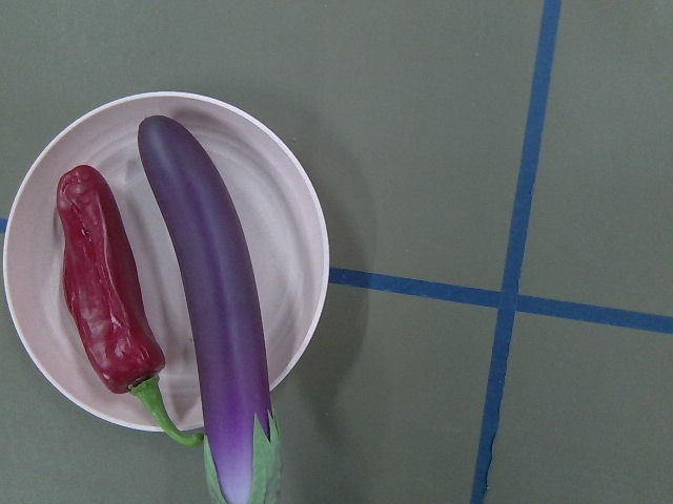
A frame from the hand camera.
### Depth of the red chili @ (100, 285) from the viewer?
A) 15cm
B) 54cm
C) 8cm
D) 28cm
D)

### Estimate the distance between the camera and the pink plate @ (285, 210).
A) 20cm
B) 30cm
B)

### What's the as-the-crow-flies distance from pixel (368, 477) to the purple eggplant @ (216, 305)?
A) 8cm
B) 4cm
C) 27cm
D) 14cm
D)

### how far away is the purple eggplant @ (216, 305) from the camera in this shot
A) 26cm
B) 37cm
A)

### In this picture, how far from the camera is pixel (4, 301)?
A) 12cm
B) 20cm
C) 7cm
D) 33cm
D)

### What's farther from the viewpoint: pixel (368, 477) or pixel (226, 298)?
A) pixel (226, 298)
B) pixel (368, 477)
B)

